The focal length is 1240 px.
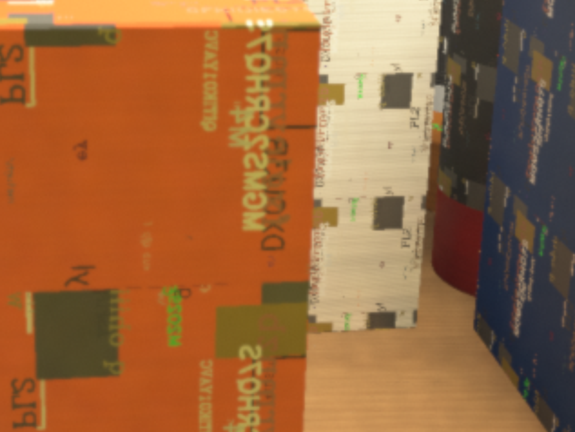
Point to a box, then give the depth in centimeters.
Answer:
[380,31], 46.5 centimeters

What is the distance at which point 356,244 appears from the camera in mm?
498

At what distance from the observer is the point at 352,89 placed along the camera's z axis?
1.548 ft

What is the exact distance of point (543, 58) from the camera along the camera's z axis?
17.04 inches

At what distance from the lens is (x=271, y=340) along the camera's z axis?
0.874 feet

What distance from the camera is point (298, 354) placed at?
0.883 feet

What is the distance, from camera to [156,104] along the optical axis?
242 millimetres

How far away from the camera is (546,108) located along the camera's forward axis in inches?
17.02

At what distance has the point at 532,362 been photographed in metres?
0.459
